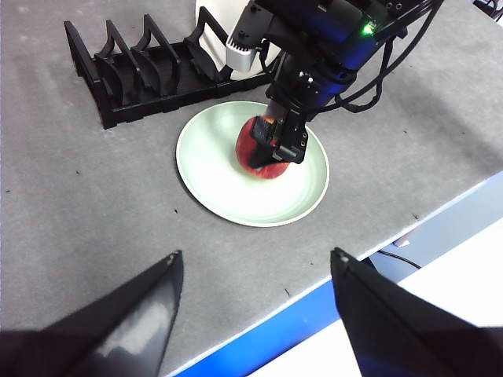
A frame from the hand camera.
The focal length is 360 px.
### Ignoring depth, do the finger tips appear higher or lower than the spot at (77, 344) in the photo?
The finger tips are higher in the photo.

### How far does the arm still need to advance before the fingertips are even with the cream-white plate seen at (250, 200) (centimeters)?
Looks like 29.8 centimeters.

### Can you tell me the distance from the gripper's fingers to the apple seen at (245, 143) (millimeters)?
I estimate 303 millimeters.

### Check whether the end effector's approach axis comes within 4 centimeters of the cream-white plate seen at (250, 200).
no

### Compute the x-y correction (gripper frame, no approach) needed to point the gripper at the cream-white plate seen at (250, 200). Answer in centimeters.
Shift 0.9 centimeters to the left and 9.8 centimeters down.

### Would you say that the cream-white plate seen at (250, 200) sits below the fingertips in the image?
No.

